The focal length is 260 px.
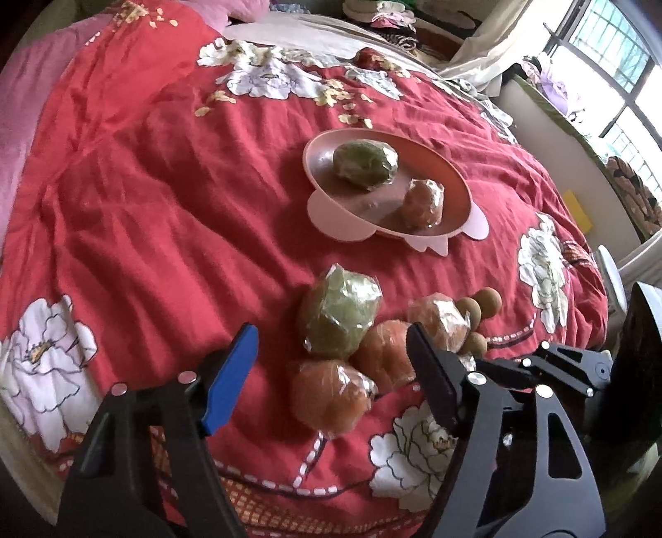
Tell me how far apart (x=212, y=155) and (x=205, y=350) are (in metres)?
0.141

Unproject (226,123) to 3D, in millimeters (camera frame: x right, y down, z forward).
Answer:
(-92, -125, 188)

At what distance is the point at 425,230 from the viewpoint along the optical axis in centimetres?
18.8

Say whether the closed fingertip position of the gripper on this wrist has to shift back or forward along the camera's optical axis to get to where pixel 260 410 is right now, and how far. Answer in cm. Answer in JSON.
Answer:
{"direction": "back", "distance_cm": 2.3}

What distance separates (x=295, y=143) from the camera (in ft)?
0.686

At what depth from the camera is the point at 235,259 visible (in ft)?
0.474

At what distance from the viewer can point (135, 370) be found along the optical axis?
9.3 centimetres

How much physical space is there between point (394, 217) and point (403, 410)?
5.64 inches

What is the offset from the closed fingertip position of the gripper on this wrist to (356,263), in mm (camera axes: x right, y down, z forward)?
(17, -35, 36)

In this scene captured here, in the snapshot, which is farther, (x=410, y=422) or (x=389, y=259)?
(x=389, y=259)

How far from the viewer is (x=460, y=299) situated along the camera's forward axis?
17.6cm

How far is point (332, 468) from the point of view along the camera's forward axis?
0.105 metres

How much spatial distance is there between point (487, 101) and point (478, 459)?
170.2 centimetres

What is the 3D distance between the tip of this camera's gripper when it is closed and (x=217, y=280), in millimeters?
69

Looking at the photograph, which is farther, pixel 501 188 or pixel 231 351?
pixel 501 188

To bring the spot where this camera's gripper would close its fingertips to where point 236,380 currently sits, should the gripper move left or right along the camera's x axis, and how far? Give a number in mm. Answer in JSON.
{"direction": "left", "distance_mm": 37}

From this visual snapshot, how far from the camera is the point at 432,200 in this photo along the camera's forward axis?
17.6cm

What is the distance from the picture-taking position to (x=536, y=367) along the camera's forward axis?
0.123 metres

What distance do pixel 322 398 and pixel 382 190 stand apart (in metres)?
0.173

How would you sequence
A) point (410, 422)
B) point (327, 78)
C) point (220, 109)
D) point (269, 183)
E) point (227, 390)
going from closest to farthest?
point (227, 390), point (410, 422), point (269, 183), point (220, 109), point (327, 78)

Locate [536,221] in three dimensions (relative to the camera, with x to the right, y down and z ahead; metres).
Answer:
(0.279, -0.059, 0.259)

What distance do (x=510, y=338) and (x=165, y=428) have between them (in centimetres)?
23.9

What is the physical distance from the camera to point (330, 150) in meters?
0.204

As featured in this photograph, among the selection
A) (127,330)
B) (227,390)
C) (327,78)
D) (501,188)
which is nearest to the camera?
(227,390)

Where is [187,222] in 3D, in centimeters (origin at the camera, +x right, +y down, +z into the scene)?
(-9.4, -2.7, 14.6)

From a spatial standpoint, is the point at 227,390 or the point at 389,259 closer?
the point at 227,390

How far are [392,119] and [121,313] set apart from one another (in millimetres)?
336
